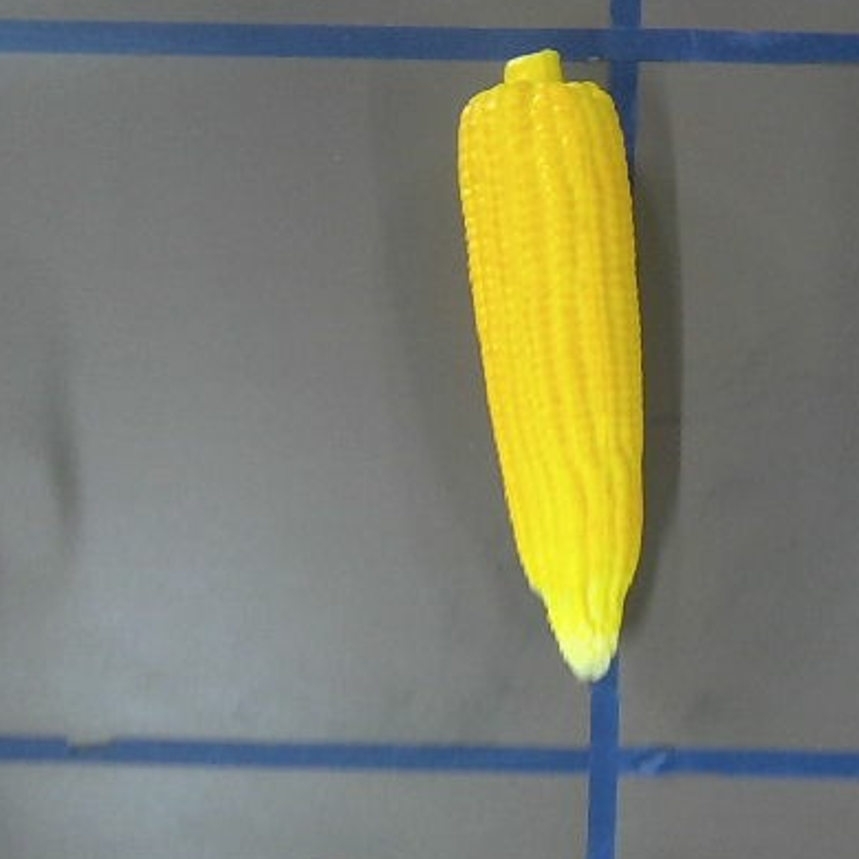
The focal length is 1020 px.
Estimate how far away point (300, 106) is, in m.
0.328
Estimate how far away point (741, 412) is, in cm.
34.2
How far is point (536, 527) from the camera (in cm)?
31.1
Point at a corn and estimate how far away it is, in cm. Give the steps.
Position in the image: (545, 188)
Edges: (530, 55), (599, 676)
Size in pixels = sqrt((599 - 530)^2 + (676 - 55)^2) = 625 px
Physical size: about 19.0 cm
Distance = focal length * physical size / size in pixels = 1020 * 19.0 / 625 = 31.0 cm
